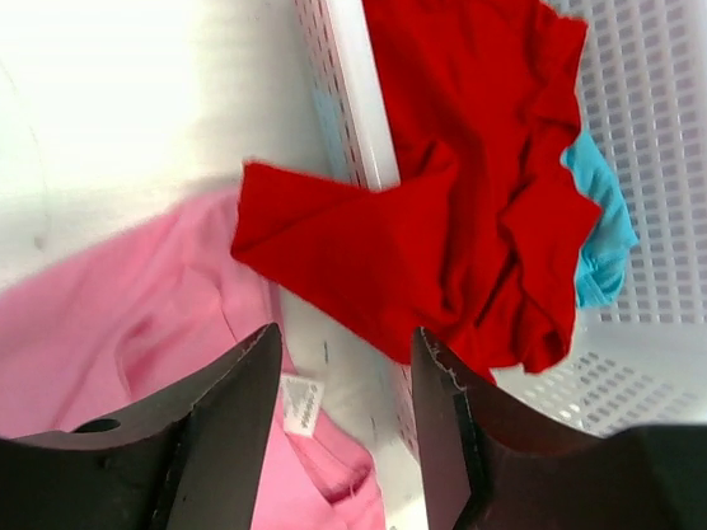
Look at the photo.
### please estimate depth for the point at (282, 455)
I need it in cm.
Somewhere near 27.0 cm.

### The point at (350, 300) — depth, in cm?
Estimated at 17.7 cm.

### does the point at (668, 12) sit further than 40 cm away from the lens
No

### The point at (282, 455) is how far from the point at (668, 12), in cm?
Somewhere around 35.3 cm.

